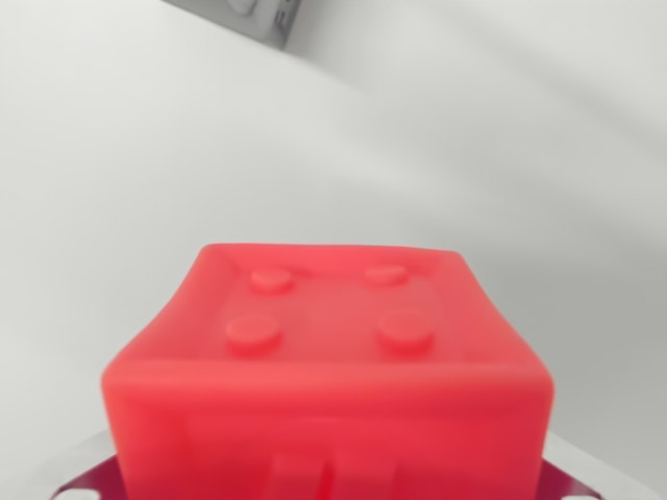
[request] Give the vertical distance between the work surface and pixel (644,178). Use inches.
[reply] It's 0.0 inches up.
